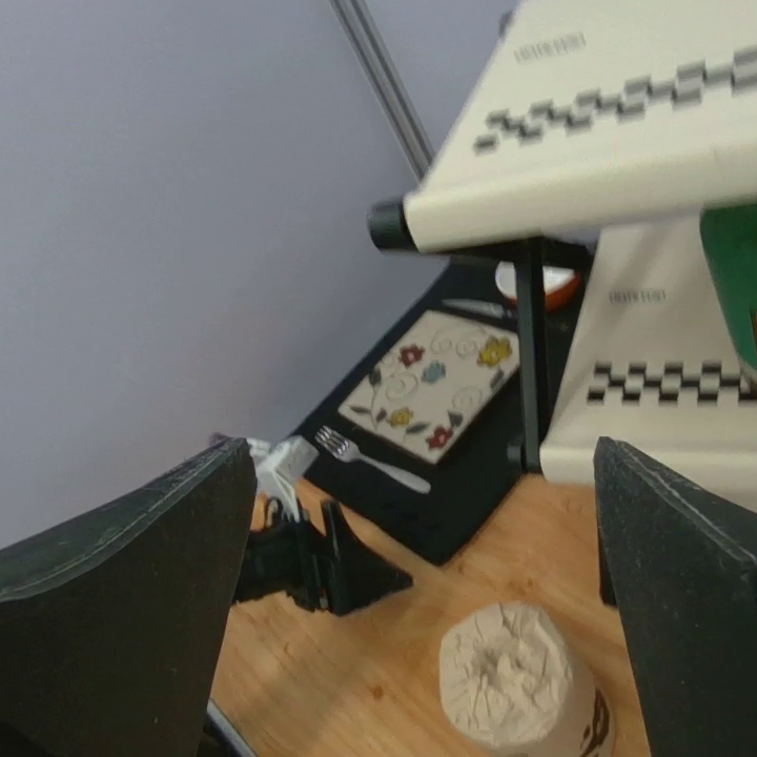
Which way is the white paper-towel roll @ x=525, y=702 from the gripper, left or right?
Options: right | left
right
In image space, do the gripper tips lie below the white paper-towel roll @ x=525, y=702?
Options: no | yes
no
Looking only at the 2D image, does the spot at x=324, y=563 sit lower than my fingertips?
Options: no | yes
yes
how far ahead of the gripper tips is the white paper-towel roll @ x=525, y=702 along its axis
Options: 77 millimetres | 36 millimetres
36 millimetres
